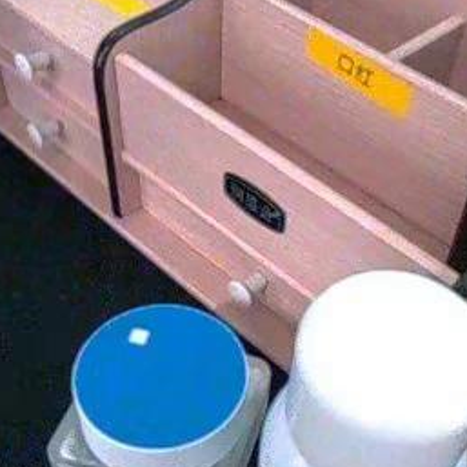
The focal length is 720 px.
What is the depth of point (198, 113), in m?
0.252
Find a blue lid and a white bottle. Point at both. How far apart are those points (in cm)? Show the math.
Blue lid: pixel (160, 375), depth ≈ 21.9 cm
White bottle: pixel (378, 411), depth ≈ 11.6 cm
Offset in the image plane ≈ 5.6 cm
Depth offset = 21.9 - 11.6 = 10.3 cm
Straight-line distance = sqrt(offset in the image plane^2 + depth offset^2) = sqrt(5.6^2 + 10.3^2) = 11.7 cm
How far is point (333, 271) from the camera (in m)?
0.244
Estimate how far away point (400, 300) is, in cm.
12.8
